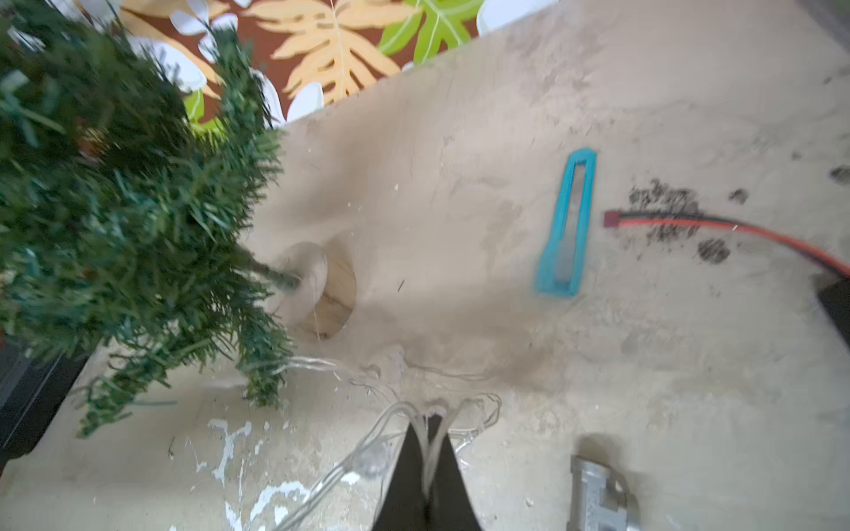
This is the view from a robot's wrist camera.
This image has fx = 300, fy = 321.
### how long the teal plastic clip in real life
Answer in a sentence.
In real life, the teal plastic clip is about 14.1cm long.

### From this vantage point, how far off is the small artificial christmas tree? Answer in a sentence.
Looking through the camera, the small artificial christmas tree is about 12.9cm away.

